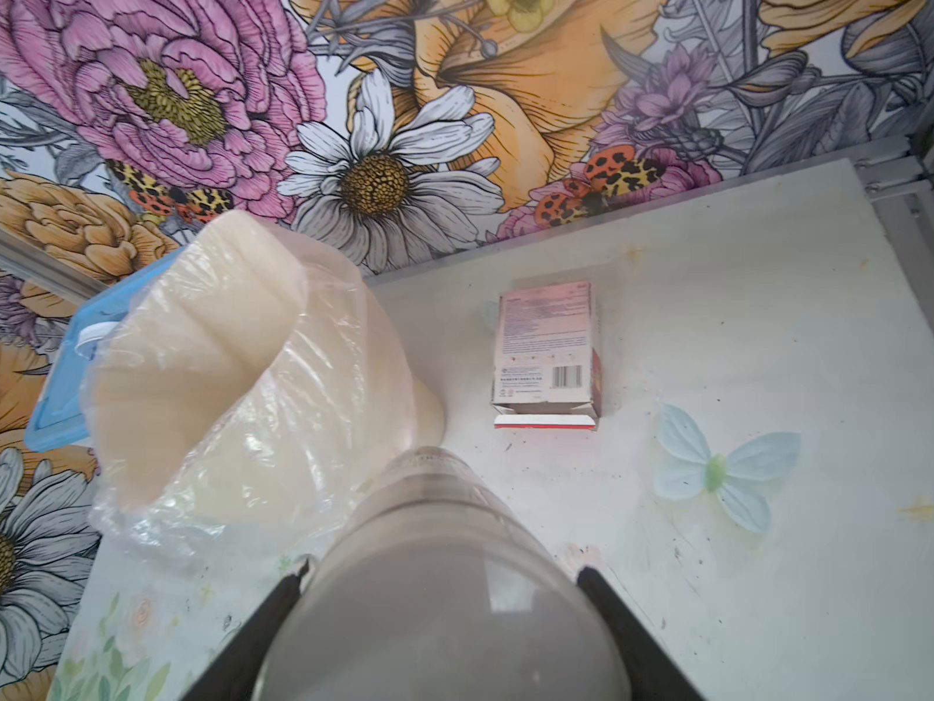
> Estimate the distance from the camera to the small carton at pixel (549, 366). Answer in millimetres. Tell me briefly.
406 mm.
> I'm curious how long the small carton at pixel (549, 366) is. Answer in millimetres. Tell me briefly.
I make the small carton at pixel (549, 366) about 150 mm.
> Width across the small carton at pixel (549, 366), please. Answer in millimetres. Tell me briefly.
That'd be about 105 mm.
